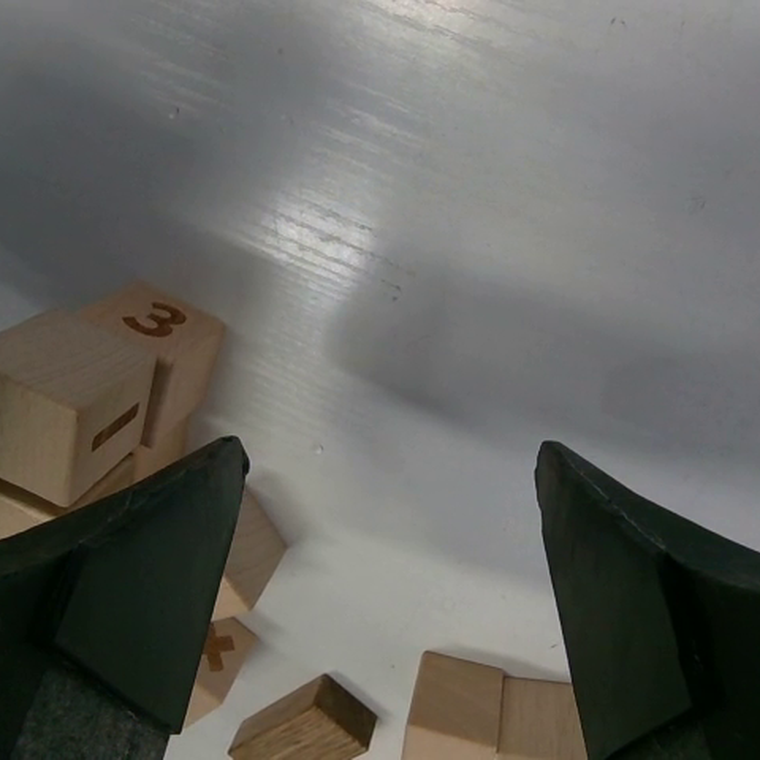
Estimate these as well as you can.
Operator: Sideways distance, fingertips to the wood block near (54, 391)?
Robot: left: 7.2 centimeters
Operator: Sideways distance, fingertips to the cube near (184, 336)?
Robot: left: 5.7 centimeters
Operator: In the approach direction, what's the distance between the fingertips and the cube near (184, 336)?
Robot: about 3.6 centimeters
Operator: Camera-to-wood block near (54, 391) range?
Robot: about 13.4 centimeters
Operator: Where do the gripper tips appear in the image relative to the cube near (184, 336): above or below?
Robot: below
